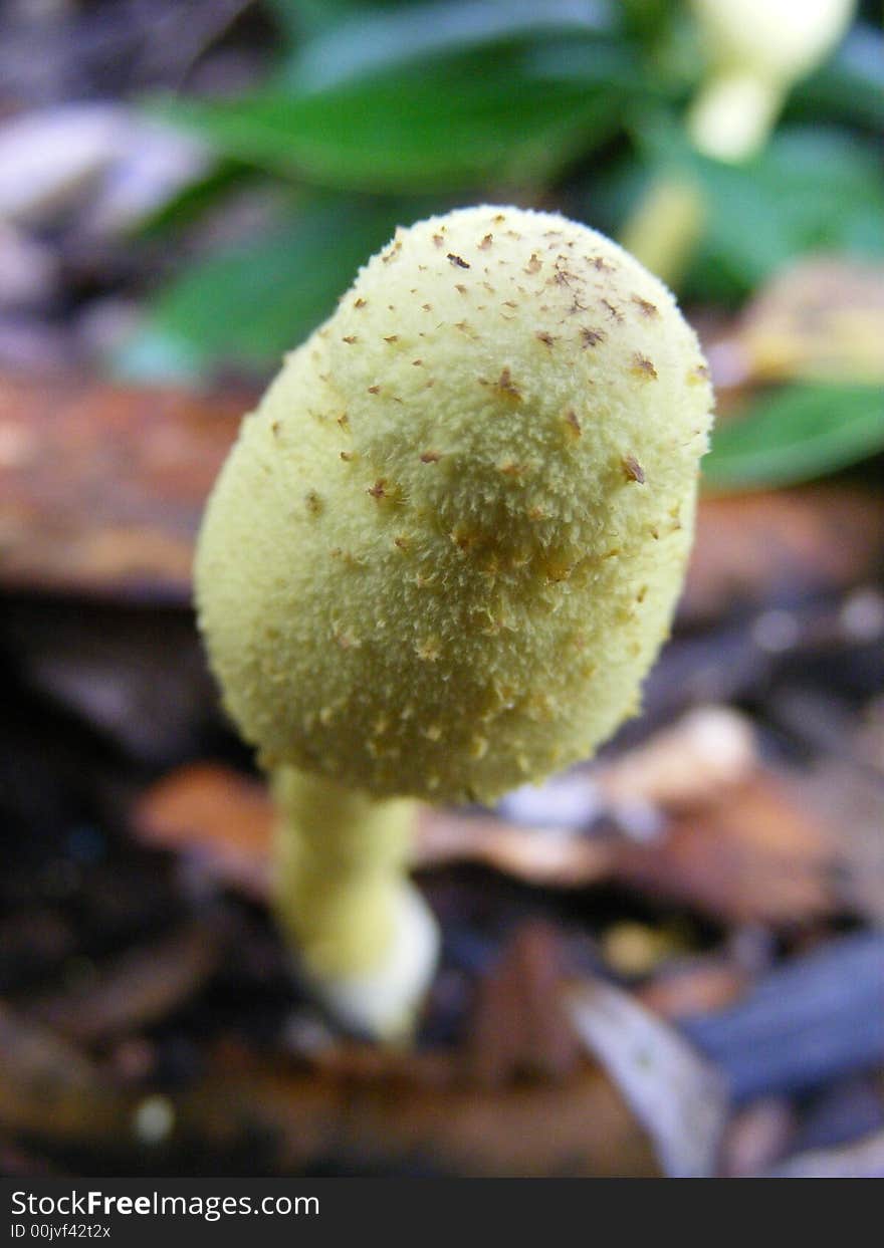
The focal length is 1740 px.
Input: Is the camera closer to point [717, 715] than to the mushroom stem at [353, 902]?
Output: No
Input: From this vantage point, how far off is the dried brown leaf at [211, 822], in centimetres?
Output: Roughly 13.4 centimetres.
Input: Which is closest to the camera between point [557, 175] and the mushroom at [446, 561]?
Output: The mushroom at [446, 561] is nearer the lens.
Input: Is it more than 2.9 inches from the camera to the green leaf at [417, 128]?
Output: Yes
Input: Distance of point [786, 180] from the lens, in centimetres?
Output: About 17.3 centimetres from the camera.
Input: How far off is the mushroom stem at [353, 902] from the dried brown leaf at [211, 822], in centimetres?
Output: They're about 1.8 centimetres apart.
